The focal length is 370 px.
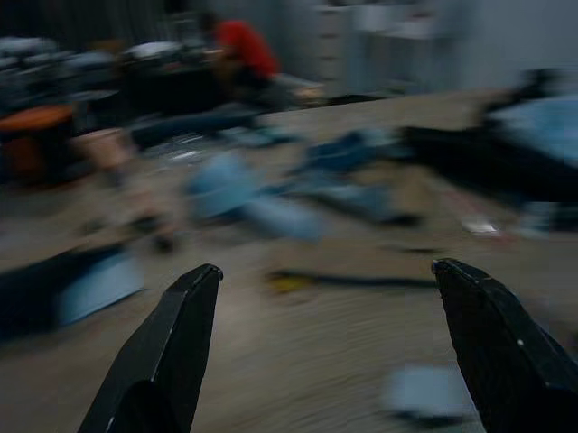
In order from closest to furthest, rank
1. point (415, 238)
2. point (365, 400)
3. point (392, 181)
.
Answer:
point (365, 400) < point (415, 238) < point (392, 181)

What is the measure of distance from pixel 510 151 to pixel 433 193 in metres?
0.09

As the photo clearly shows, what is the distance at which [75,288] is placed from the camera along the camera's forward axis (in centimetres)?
32.3

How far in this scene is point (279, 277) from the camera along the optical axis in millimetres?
316

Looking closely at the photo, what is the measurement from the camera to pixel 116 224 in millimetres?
398

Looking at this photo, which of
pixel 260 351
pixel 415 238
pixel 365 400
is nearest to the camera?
pixel 365 400

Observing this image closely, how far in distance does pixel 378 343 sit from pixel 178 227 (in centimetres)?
23.9

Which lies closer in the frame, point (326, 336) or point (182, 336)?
point (182, 336)

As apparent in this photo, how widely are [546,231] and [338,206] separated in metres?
0.19

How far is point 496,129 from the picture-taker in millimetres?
403

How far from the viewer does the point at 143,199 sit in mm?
410

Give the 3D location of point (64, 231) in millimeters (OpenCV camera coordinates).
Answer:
(-255, 15, 412)

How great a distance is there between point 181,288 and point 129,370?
0.03 metres

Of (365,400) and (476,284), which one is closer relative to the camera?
(476,284)

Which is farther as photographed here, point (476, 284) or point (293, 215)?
point (293, 215)

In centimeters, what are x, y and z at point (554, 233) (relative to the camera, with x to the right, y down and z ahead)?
(23.2, 1.3, 32.6)

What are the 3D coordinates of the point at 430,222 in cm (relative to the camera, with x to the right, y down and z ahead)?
(13.7, 0.4, 36.9)

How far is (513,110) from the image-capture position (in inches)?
16.18

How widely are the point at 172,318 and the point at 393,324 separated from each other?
0.723 ft

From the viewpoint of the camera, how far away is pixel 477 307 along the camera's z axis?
0.278 feet

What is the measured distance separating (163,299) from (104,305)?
0.26m

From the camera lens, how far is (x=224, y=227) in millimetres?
388

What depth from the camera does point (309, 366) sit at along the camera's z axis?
9.56 inches
